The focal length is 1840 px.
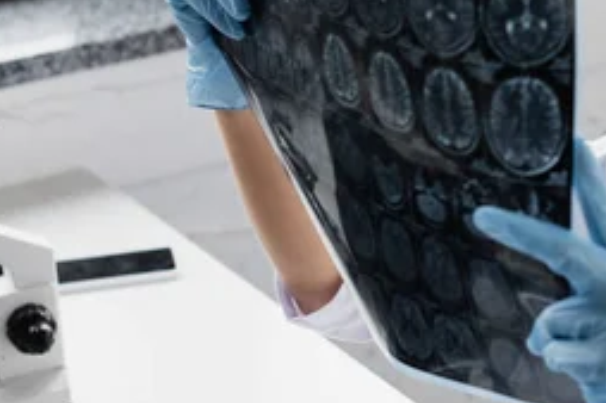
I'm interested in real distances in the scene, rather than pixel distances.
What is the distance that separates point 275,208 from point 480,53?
2.19 ft

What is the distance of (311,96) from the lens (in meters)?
1.12

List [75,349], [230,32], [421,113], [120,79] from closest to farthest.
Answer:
[421,113] < [230,32] < [75,349] < [120,79]

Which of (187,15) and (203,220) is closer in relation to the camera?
(187,15)

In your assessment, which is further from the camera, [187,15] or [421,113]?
[187,15]

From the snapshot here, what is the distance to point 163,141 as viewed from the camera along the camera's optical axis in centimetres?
221

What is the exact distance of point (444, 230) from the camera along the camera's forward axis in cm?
105

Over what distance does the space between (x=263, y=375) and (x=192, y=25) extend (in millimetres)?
427

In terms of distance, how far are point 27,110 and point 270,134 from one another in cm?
93

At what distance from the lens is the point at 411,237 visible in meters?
1.08

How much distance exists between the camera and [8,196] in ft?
6.82

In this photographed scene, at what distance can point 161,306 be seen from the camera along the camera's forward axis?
183 cm

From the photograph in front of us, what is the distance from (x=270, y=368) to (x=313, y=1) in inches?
27.1

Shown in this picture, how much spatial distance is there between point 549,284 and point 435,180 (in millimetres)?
90

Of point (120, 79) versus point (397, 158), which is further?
point (120, 79)

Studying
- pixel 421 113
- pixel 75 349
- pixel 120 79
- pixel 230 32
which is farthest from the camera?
pixel 120 79

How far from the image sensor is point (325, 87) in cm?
109

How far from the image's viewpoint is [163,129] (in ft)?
7.23

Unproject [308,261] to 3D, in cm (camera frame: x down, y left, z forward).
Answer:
(5, -1, 162)

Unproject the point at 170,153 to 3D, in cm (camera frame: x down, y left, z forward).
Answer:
(-6, 16, 222)

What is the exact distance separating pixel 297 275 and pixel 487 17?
0.72 m

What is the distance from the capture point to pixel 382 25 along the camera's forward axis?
1.00 m

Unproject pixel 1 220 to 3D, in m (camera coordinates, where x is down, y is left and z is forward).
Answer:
(0.02, 0.32, 2.01)
